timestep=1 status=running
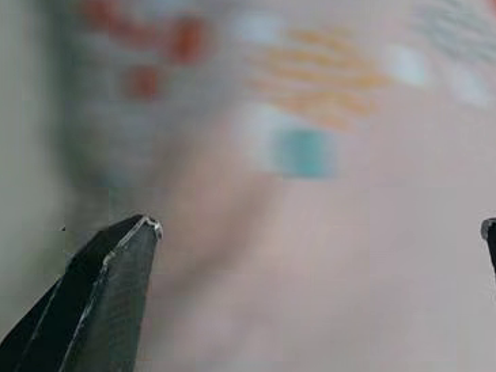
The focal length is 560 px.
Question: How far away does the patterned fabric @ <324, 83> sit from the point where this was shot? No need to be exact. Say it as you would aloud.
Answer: Twenty-four centimetres

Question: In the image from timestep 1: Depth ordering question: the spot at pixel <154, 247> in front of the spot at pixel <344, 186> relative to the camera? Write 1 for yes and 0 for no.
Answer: 1

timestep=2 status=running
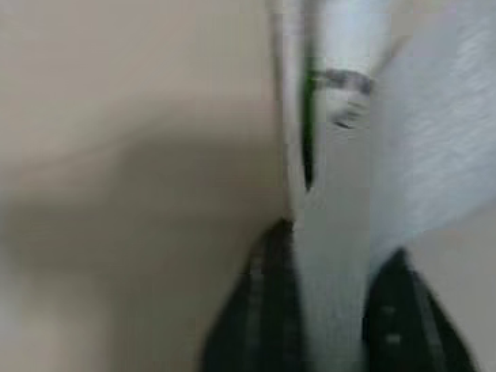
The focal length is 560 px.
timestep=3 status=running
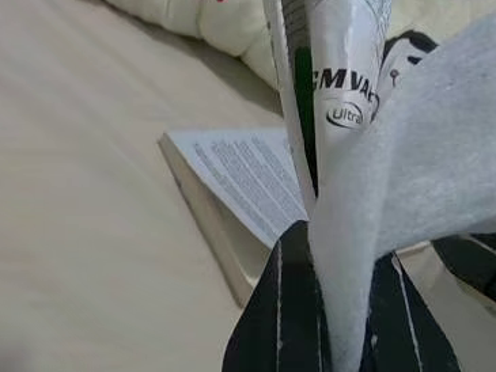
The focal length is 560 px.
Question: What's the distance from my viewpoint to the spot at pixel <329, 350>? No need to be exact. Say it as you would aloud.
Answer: Seven centimetres

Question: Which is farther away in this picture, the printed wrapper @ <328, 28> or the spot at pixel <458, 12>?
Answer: The spot at pixel <458, 12>

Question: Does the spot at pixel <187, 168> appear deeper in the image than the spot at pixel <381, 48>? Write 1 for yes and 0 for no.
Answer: 1

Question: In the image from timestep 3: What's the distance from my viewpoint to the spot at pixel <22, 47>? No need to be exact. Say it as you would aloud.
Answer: Forty-three centimetres

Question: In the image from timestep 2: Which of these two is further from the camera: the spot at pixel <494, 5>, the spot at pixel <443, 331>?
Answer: The spot at pixel <494, 5>

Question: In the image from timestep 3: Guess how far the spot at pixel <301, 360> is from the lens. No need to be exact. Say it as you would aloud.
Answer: Seven centimetres

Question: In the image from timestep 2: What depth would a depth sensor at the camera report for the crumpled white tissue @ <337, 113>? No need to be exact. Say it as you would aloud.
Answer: Nine centimetres

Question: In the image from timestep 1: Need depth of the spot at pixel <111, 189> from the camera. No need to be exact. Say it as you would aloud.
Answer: Twenty-eight centimetres

